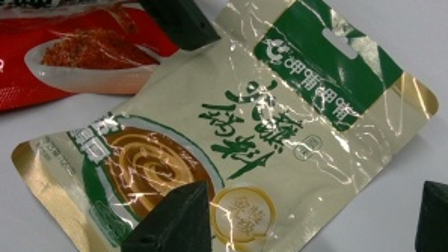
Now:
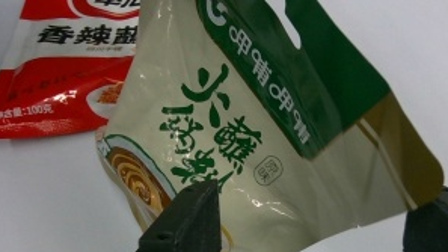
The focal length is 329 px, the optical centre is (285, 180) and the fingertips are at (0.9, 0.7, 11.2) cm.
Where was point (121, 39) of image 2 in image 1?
[67, 3]
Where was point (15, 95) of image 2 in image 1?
out of view
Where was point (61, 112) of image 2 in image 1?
out of view
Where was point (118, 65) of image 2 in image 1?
[64, 21]
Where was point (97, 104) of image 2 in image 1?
[40, 67]
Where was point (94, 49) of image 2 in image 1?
[32, 11]
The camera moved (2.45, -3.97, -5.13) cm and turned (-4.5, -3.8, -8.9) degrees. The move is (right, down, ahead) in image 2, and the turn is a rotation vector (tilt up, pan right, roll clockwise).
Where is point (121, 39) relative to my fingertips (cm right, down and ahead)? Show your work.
Same point in image 1: (67, 3)
Lens distortion: small
Without the rotation = (67, 3) rotated by (4.5, 3.8, 8.9) degrees = (119, -55)
Disparity in y = -55 - 39 = -94 px
Pixels from centre = -55 - 180 = -235 px
Depth = (focal length * move down - pixels from centre * move ahead) / disparity = (329 * (-3.97) - (-235) * (-5.13)) / (-94) = (-1306.13 - 1205.55) / (-94) = -2511.68 / (-94) = 26.7 cm
Right of the camera: about -13.4 cm
Down from the camera: about -11.6 cm
Offset = (right, down, depth) - fingertips = (-13.4, -11.6, 26.7) - (0.9, 0.7, 11.2) = (-14.3, -12.3, 15.5) cm
Is that point where the fingertips would close? no
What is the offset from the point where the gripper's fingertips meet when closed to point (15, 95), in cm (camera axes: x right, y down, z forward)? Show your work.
Same point in image 1: out of view, so can't triangulate
Depth: about 22.2 cm
Right of the camera: about -18.4 cm
Down from the camera: about -5.8 cm
Offset = (right, down, depth) - fingertips = (-18.4, -5.8, 22.2) - (0.9, 0.7, 11.2) = (-19.3, -6.5, 11.0) cm
Is that point where the fingertips would close? no
